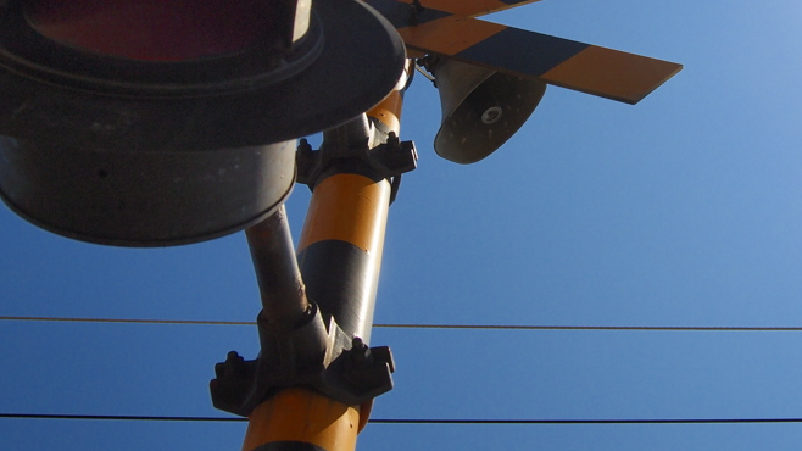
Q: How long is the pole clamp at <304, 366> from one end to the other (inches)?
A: Best guess, 8.0 in.
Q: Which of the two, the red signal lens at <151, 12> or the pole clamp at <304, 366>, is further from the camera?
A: Probably the pole clamp.
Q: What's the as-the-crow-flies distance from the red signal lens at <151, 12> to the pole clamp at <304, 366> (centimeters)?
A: My estimate is 53.0 cm.
